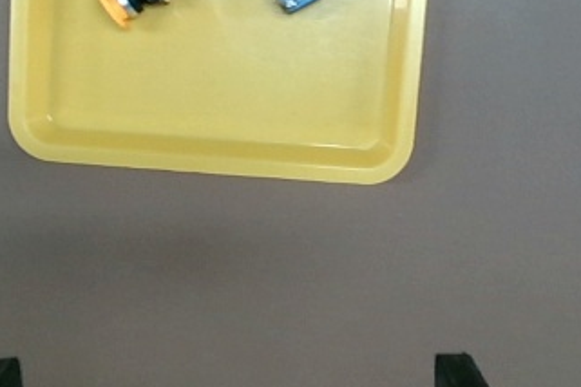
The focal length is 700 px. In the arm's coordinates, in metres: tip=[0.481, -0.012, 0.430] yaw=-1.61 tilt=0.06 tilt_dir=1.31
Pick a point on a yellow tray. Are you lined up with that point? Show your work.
Yellow tray: pixel (218, 84)
Where the gripper would land: (287, 130)
Gap right in the image ≈ -0.059 m
Gap up in the image ≈ 0.040 m
Image right, in the arm's axes = (cos(yaw), sin(yaw)) = (cos(-1.61), sin(-1.61)) = (-0.039, -0.999)
Image up, in the arm's axes = (-sin(yaw), cos(yaw)) = (0.999, -0.039)
Move = gap right × image right + gap up × image up = -0.059 × (-0.039, -0.999) + 0.040 × (0.999, -0.039) = (0.042, 0.057) m
Goal = tip + move = (0.481, -0.012) + (0.042, 0.057) = (0.523, 0.045) m
Distance to move = √(0.042² + 0.057²) = 0.071 m
Lined up (within 0.02 m)? 0.071 ≥ 0.02, so no
